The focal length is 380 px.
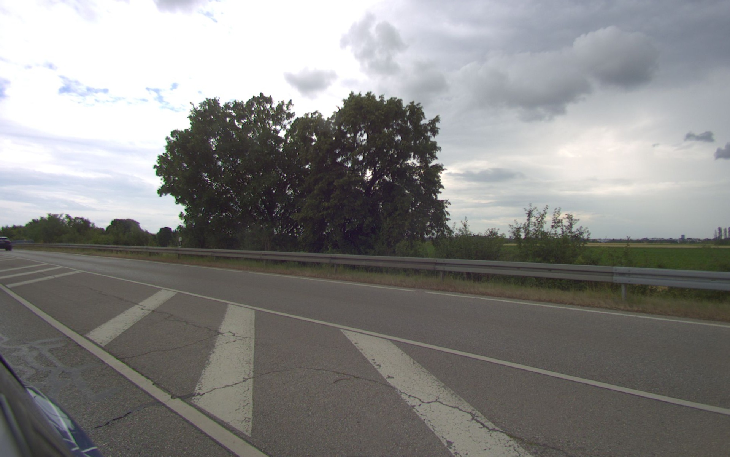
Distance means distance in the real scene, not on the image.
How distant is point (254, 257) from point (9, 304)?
8.19m

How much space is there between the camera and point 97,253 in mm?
29317

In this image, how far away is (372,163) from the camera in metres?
18.5

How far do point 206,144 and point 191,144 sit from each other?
1.11 m

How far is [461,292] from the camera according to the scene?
8.98 meters

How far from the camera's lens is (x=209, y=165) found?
21.4m

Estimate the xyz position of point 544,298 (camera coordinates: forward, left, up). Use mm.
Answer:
(7905, -3853, -1431)

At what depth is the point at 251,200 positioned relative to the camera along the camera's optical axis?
20.7 m

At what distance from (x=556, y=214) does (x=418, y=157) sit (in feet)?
36.4

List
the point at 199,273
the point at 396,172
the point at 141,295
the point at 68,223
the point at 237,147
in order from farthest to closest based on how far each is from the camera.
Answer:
1. the point at 68,223
2. the point at 237,147
3. the point at 396,172
4. the point at 199,273
5. the point at 141,295

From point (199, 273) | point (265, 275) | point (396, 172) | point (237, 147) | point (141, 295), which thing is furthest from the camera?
point (237, 147)

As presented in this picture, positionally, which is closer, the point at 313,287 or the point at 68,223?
the point at 313,287

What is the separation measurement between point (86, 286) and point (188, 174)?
1055 cm

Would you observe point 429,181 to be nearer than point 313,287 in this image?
No

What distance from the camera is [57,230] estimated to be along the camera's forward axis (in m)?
55.5

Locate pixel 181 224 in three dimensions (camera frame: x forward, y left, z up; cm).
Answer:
(2429, 1136, 14)

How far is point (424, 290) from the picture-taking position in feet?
31.2

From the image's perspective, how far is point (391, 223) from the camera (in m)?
16.7

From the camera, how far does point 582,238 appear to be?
37.3ft

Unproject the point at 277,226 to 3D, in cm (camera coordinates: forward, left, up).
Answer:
(1948, 422, 6)

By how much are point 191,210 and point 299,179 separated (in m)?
6.78

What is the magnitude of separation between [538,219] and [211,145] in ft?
56.2
